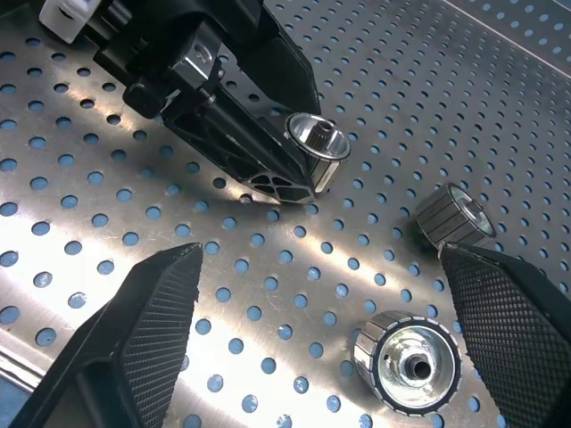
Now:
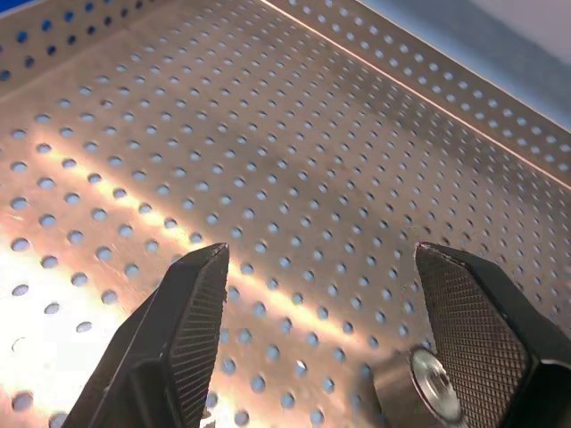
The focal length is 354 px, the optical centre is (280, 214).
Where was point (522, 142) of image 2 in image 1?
[555, 50]
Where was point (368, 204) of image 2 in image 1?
[404, 90]
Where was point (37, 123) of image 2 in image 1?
out of view
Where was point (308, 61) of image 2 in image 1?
out of view
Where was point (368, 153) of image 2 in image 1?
[403, 50]
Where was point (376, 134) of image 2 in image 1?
[410, 35]
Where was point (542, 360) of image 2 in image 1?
on the gripper
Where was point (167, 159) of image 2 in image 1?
hidden
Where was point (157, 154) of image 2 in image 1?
hidden
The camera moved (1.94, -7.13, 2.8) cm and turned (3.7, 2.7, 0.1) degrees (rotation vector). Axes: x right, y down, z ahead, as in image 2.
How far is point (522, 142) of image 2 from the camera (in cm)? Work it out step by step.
Match in image 1: (555, 50)
Lens distortion: small
With the camera's turn undone = (555, 50) rotated by (-3.7, -2.7, -0.1) degrees = (522, 82)
Disparity in y = 82 - 142 = -60 px
Pixels from centre = 82 - 214 = -132 px
Depth = (focal length * move down - pixels from centre * move ahead) / disparity = (354 * (-7.13) - (-132) * 2.8) / (-60) = (-2524.02 - (-369.6)) / (-60) = -2154.42 / (-60) = 35.9 cm
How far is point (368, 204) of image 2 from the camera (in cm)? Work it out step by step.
Match in image 1: (404, 90)
Lens distortion: small
With the camera's turn undone = (404, 90) rotated by (-3.7, -2.7, -0.1) degrees = (383, 117)
Disparity in y = 117 - 204 = -87 px
Pixels from centre = 117 - 214 = -97 px
Depth = (focal length * move down - pixels from centre * move ahead) / disparity = (354 * (-7.13) - (-97) * 2.8) / (-87) = (-2524.02 - (-271.6)) / (-87) = -2252.42 / (-87) = 25.9 cm
